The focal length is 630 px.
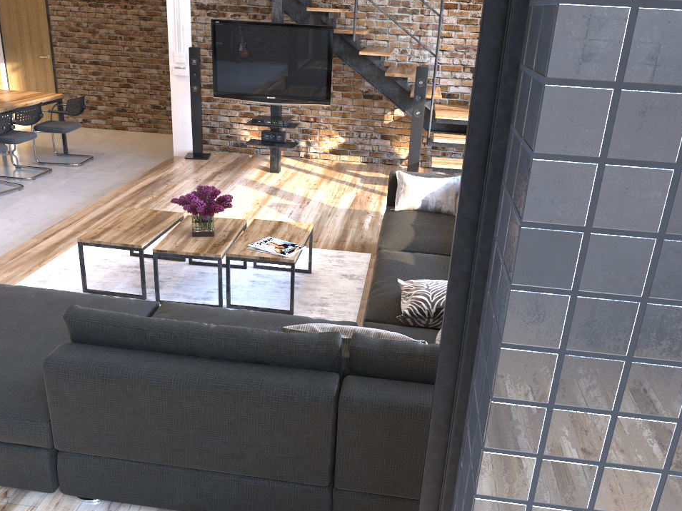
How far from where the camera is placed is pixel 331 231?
5121 millimetres

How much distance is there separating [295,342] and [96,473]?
0.85 metres

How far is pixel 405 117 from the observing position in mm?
7210

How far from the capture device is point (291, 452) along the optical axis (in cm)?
204

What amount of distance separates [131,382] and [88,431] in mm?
271

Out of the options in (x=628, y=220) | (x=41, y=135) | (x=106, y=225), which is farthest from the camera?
(x=41, y=135)

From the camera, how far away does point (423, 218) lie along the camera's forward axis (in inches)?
170

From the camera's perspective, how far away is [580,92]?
16.7 inches

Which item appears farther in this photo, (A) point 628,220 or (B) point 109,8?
(B) point 109,8

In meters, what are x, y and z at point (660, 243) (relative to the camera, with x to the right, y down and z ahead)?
(0.23, -0.01, 0.45)

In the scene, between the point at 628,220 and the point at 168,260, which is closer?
the point at 628,220

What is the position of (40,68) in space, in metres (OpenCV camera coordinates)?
(-4.44, -2.76, 9.32)

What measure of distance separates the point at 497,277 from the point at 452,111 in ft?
20.6

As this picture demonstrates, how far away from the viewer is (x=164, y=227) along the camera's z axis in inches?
156

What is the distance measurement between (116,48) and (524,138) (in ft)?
31.8

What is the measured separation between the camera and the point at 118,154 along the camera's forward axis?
8.08m

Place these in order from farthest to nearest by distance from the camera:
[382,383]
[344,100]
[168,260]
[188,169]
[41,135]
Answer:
[41,135] → [344,100] → [188,169] → [168,260] → [382,383]

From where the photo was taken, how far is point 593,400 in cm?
50

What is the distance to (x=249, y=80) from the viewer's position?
20.8ft

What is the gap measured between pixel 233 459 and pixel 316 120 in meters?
5.73

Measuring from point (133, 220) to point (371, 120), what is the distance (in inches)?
152

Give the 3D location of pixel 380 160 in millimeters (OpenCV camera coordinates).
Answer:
(467, -1114, 7418)

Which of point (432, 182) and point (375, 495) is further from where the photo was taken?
point (432, 182)
